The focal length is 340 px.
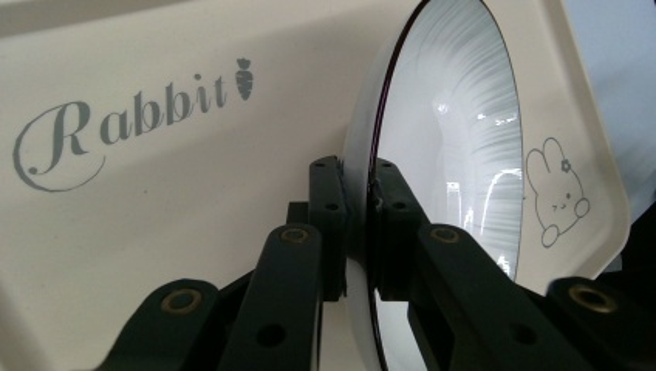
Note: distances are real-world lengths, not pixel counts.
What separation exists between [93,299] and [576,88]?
0.343 meters

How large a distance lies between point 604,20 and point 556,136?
5.32 inches

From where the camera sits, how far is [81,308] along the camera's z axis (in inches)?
5.06

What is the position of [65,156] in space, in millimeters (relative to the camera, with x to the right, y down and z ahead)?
(-102, -11, 129)

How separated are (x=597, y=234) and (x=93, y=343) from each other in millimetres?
347

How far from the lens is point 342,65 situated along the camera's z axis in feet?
0.595

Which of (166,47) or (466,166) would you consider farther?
(466,166)

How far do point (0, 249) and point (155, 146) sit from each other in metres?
0.064

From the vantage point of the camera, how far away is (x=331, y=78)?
0.585 feet

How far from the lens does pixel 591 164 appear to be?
0.276 meters

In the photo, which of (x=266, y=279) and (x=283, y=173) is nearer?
(x=266, y=279)

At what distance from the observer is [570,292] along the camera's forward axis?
61 mm

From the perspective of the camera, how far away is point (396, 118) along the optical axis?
0.158m

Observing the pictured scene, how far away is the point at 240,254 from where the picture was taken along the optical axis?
15.5 centimetres

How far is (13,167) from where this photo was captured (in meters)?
0.123

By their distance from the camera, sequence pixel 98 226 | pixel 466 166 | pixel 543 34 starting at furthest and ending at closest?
pixel 543 34 > pixel 466 166 > pixel 98 226

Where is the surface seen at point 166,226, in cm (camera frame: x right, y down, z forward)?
(-6.9, 1.7, 14.2)

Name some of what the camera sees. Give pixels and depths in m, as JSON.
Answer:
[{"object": "plate", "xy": [464, 155], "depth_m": 0.180}, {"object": "tray", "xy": [192, 192], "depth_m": 0.148}]
